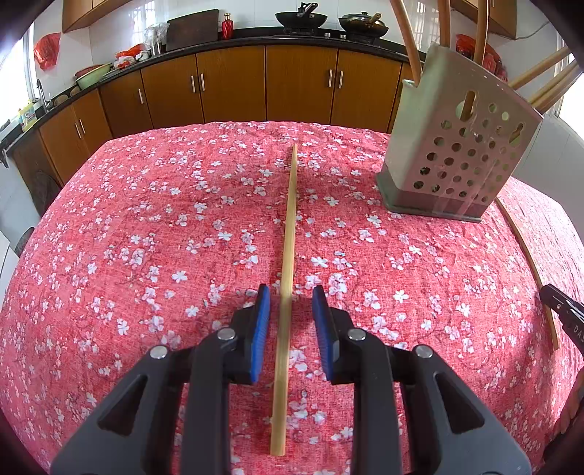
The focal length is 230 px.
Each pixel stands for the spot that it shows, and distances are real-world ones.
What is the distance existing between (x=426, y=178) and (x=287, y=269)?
0.133m

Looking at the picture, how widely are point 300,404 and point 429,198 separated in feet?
0.608

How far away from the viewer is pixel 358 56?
2.843 ft

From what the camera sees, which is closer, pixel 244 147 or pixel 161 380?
pixel 161 380

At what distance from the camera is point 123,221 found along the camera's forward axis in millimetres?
164

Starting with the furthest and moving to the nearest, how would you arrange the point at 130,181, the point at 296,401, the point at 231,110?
the point at 231,110
the point at 130,181
the point at 296,401

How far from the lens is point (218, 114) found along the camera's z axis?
114.6cm

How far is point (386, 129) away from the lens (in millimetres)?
1226

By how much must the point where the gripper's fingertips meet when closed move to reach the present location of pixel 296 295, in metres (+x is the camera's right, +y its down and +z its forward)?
(0.004, 0.000, 0.002)

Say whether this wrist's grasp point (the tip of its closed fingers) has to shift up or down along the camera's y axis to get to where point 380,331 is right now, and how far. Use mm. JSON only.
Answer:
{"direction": "down", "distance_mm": 21}

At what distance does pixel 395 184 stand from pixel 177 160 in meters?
0.229

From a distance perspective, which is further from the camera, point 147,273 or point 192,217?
point 192,217

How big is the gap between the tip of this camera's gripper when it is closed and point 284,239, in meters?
0.043

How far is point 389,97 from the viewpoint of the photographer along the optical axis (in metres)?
1.047

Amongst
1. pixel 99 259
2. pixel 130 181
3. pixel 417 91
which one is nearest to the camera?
pixel 417 91

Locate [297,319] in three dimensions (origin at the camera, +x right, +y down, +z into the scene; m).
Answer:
(0.003, 0.046, 0.123)

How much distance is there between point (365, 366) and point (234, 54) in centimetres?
132.6

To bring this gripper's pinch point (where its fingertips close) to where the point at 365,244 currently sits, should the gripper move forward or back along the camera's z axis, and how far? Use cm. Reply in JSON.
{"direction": "forward", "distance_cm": 2.8}

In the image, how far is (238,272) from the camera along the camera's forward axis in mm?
140

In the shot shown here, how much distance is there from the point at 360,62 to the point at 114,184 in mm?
1270

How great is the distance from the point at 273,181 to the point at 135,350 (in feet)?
0.575

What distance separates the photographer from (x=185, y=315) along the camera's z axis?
0.119 metres

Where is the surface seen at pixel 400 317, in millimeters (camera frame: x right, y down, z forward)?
(69, 50, 123)

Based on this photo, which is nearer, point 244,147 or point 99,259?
point 99,259

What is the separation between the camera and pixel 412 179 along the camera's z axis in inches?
6.24

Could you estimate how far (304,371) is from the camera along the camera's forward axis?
104 millimetres

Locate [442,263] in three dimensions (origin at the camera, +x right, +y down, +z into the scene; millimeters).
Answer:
(121, 20, 149)
